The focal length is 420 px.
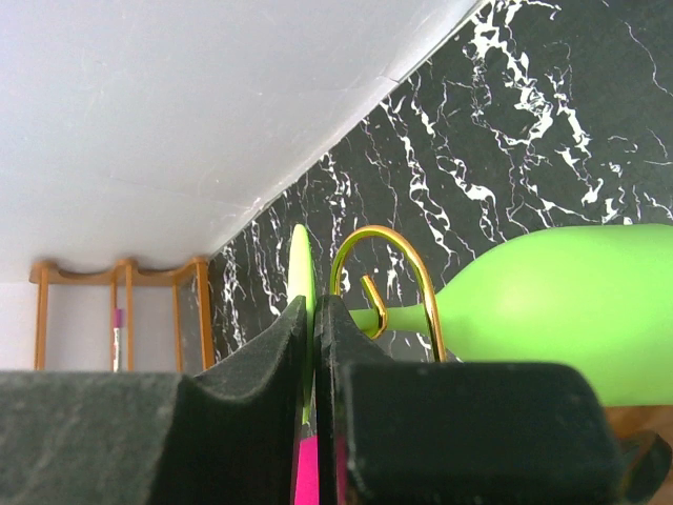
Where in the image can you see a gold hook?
(379, 306)

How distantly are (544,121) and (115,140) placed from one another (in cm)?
49.6

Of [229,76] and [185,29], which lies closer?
[185,29]

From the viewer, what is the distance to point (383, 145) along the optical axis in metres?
0.512

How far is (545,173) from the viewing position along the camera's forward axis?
1.189 feet

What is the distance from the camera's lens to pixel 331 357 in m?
0.088

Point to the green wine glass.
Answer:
(302, 284)

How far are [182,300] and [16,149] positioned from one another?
20.05 inches

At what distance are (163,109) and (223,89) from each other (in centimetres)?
7.8

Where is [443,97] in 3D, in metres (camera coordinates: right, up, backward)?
(0.115, 0.173, -0.448)

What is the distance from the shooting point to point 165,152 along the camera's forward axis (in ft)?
1.851

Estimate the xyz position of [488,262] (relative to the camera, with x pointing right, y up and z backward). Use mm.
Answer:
(63, -3, -171)

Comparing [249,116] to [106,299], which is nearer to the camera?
[249,116]

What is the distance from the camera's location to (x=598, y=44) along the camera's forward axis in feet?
1.100

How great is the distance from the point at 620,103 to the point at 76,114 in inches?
21.61

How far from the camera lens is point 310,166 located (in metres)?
0.622

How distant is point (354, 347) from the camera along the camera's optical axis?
93mm

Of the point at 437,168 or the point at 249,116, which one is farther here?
the point at 249,116

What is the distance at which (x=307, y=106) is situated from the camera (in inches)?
20.98
